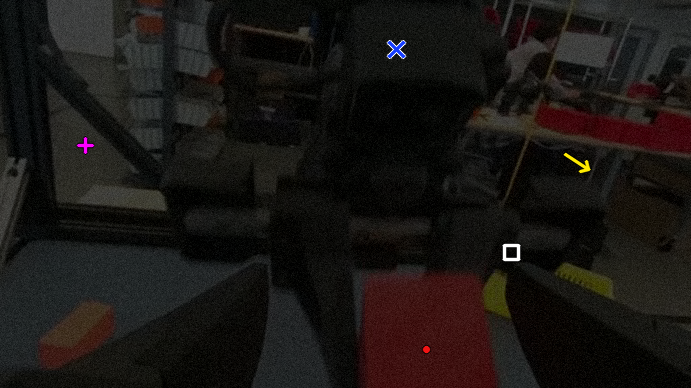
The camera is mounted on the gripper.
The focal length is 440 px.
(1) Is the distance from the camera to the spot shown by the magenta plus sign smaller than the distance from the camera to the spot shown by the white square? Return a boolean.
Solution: false
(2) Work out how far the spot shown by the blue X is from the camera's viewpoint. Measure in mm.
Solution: The picture puts the spot shown by the blue X at a depth of 146 millimetres.
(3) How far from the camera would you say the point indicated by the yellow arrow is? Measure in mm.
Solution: The camera is separated from the point indicated by the yellow arrow by 3217 millimetres.
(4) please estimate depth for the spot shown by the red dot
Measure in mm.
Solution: The spot shown by the red dot appears at a camera distance of 99 millimetres.
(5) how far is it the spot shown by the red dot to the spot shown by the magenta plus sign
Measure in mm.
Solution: The Euclidean distance from the spot shown by the red dot to the spot shown by the magenta plus sign measures 3483 millimetres.
